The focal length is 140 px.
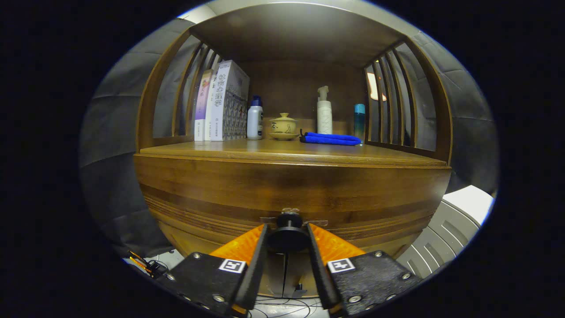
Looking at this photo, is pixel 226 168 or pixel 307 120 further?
pixel 307 120

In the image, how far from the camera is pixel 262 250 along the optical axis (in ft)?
0.29

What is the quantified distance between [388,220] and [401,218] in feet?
0.10

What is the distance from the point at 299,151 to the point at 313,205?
0.07m

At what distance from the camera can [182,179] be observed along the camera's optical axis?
0.14 meters

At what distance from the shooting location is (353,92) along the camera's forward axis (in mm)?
427

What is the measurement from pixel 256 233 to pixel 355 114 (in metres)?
0.43

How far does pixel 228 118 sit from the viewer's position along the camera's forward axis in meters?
0.32

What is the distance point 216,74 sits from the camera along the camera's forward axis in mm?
269

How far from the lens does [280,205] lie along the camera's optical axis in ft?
0.46

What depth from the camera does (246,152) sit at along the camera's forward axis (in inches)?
5.58

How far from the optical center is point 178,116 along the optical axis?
246mm

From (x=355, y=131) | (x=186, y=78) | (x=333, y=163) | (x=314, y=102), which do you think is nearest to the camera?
(x=333, y=163)

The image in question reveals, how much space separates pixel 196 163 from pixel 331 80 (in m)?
0.52

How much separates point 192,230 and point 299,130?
0.43 meters

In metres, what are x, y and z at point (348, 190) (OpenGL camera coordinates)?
(0.063, -0.029, -0.134)

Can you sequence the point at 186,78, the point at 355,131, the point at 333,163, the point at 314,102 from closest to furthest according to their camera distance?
the point at 333,163 → the point at 186,78 → the point at 355,131 → the point at 314,102

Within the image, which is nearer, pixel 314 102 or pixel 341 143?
pixel 341 143

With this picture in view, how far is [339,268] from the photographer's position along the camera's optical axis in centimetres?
5.3

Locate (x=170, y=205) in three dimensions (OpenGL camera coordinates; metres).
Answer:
(-0.166, -0.067, -0.151)

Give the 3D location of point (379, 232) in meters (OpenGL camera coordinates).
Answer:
(0.125, -0.103, -0.141)

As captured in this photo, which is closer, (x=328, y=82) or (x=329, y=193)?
(x=329, y=193)

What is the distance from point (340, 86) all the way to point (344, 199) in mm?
488
